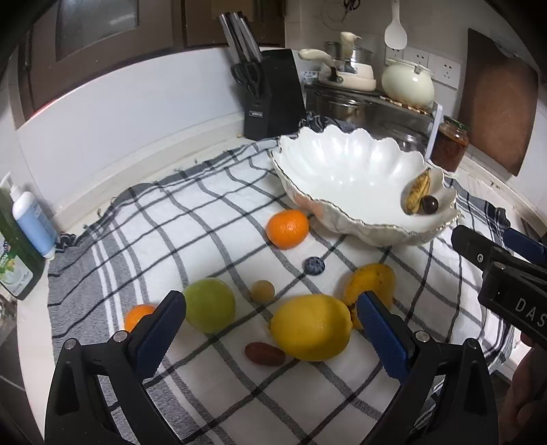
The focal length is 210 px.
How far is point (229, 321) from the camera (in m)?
0.165
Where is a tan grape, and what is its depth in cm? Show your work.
Location: (262, 291)
Edge pixels: (250, 292), (275, 292)
Span in the image = 275 - 250 = 25 px
Physical span ~ 2.3 cm
Depth = focal length * physical span / span in the image = 210 * 2.3 / 25 = 19.3 cm
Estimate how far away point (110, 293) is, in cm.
19.7
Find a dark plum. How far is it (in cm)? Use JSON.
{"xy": [430, 204], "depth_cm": 24.2}
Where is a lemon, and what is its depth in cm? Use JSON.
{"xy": [311, 327], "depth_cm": 13.3}
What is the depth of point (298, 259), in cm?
23.4
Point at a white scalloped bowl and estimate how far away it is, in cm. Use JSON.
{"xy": [342, 178], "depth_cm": 34.6}
